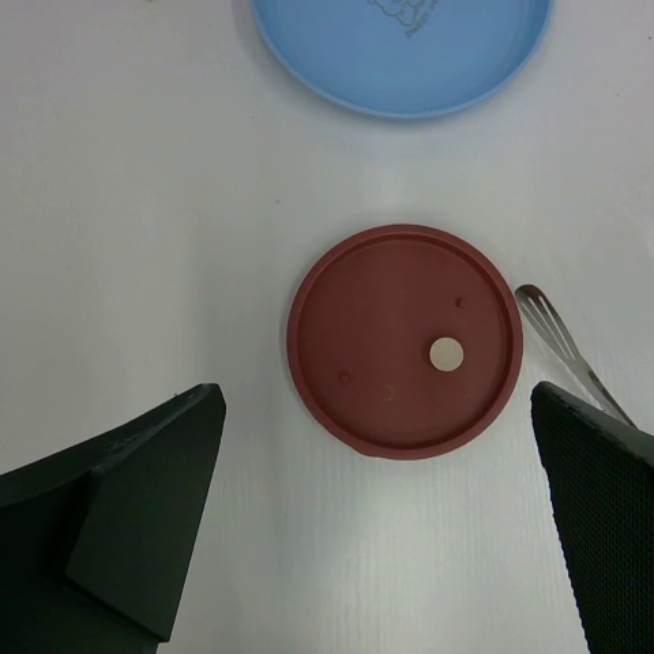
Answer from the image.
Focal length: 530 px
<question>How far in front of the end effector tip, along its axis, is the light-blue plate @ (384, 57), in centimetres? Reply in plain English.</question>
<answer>Depth-wise, along the approach, the light-blue plate @ (384, 57) lies in front of the fingers by 28.3 centimetres.</answer>
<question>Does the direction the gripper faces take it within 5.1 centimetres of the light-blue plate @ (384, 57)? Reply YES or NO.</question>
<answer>YES.</answer>
